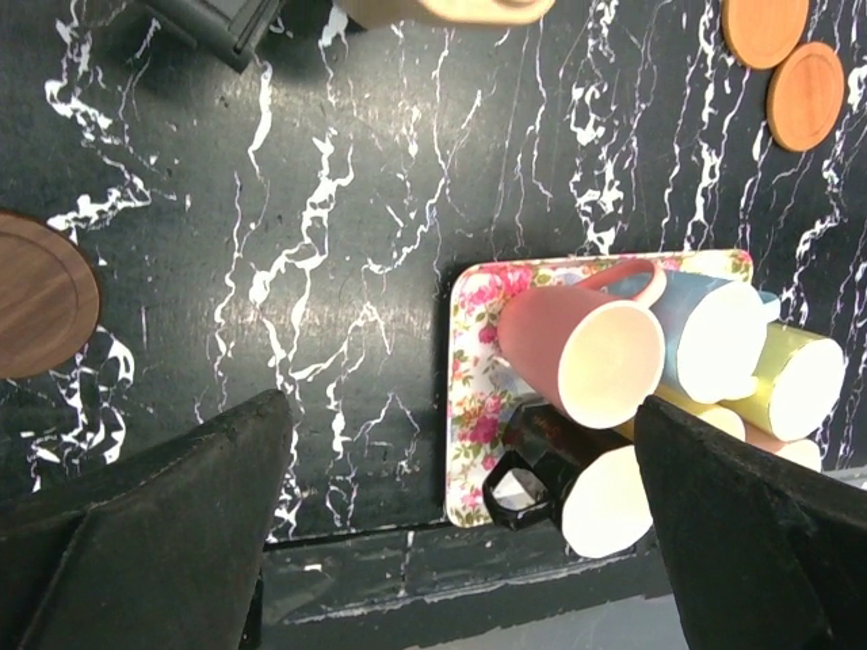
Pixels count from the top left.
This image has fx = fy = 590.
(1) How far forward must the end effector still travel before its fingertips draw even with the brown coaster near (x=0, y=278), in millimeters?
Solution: 131mm more.
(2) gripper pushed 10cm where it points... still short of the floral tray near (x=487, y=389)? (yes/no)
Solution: Yes
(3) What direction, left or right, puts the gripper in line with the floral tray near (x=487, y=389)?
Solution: Looks like right.
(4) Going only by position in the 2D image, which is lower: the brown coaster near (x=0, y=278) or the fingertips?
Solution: In the 2D image, the fingertips appear lower than the brown coaster near (x=0, y=278).
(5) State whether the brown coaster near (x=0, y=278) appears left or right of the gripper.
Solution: It's left for the brown coaster near (x=0, y=278).
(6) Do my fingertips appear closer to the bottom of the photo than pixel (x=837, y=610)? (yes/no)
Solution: No.
